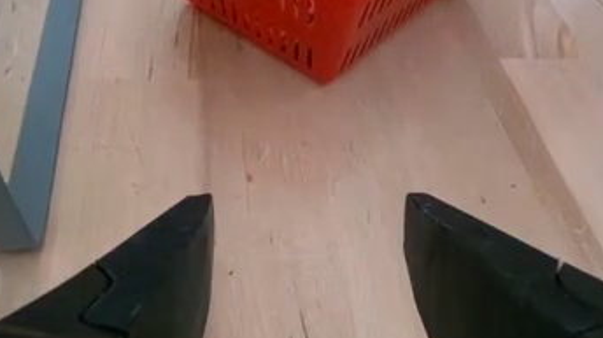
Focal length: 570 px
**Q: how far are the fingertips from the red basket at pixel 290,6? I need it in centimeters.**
13.3

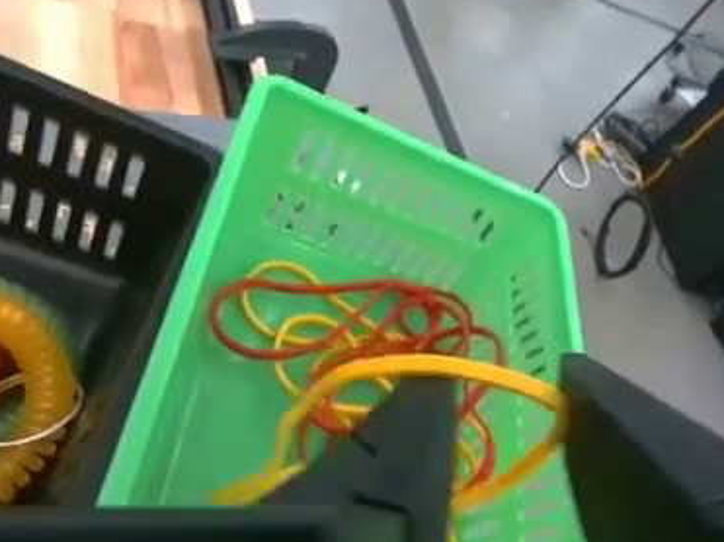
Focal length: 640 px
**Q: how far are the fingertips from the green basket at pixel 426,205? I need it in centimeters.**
12.4

